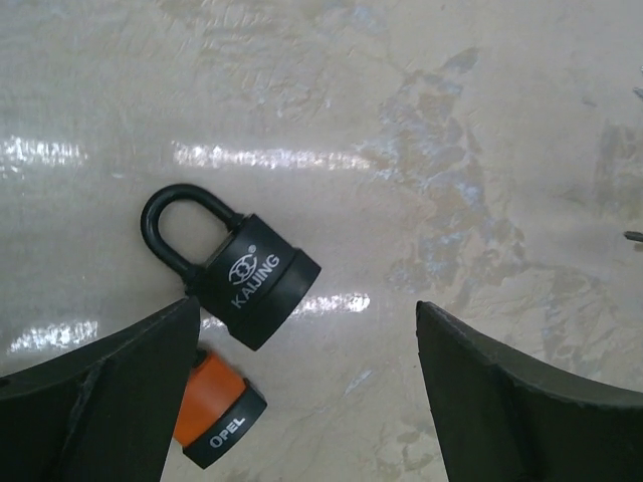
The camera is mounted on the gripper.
- In image coordinates, must the orange padlock seen at 222,406 move up or down to reach the black padlock seen at 255,278?
= up
- Is the black padlock seen at 255,278 less than 10 cm in width?
= yes
